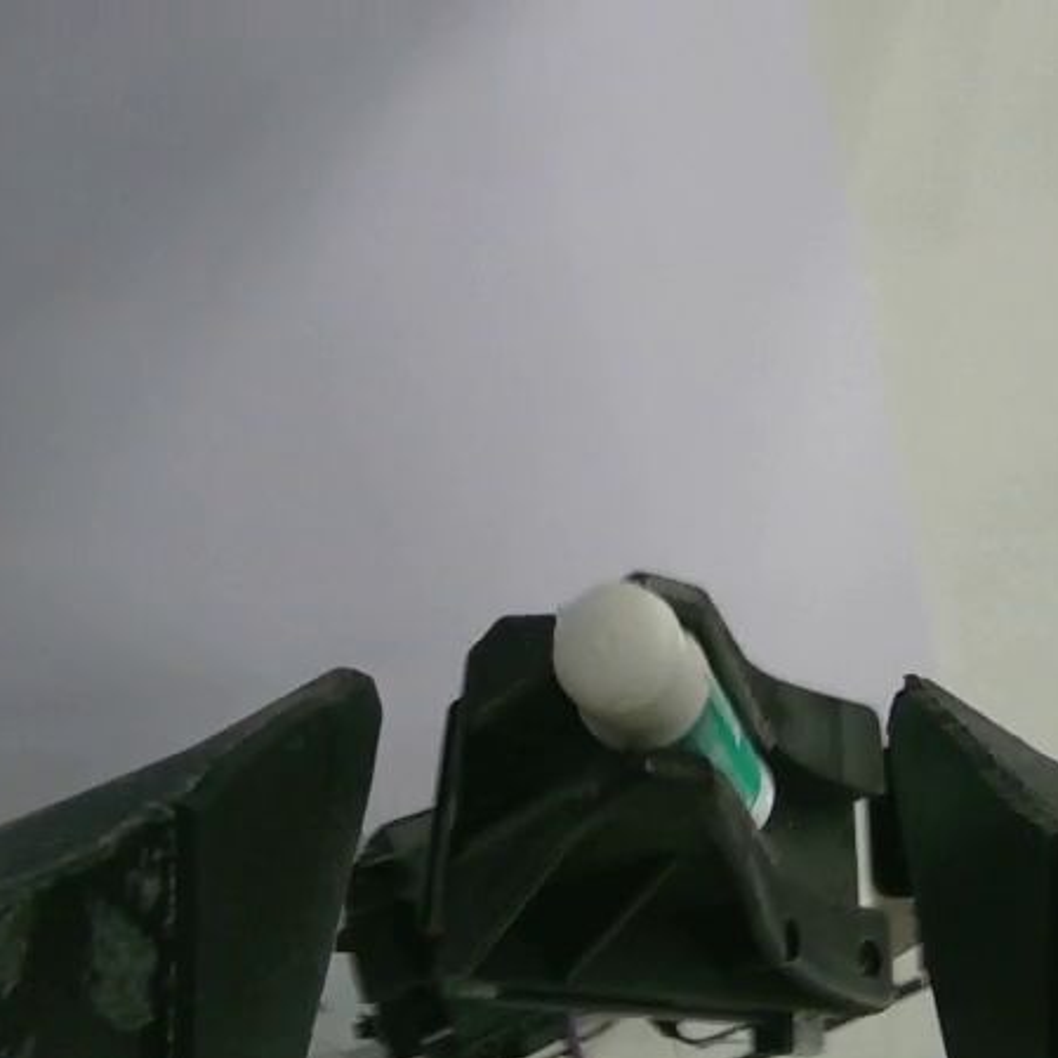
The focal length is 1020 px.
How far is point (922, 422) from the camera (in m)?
0.971
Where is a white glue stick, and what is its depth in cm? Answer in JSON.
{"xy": [630, 665], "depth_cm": 13.4}
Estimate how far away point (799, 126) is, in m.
0.825
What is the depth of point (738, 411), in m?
0.861
